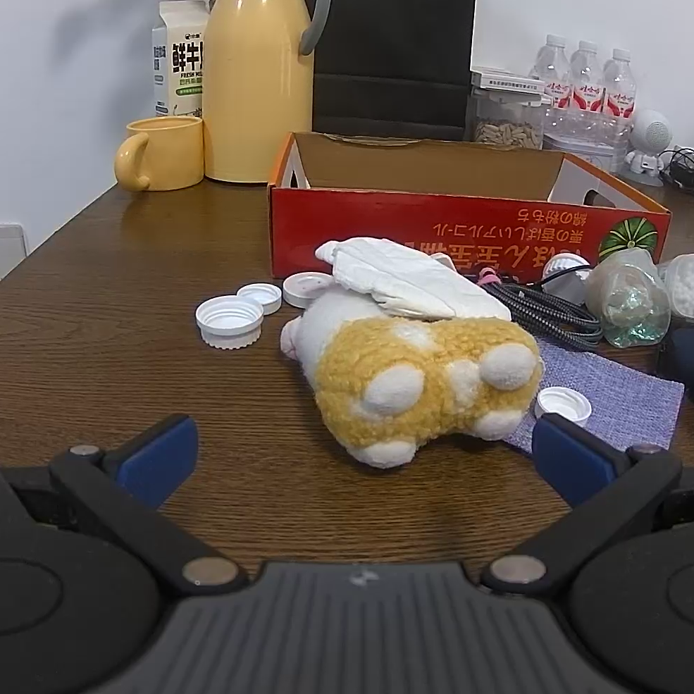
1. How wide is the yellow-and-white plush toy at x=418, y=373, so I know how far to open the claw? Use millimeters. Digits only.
65
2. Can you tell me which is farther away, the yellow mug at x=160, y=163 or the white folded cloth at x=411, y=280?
yellow mug
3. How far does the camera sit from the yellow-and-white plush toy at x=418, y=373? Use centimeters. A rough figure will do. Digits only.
21
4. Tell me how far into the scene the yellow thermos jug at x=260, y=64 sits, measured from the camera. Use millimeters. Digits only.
559
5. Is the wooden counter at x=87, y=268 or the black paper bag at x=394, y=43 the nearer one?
wooden counter
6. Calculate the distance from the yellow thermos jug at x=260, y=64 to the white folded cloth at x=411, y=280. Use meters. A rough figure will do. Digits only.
0.40
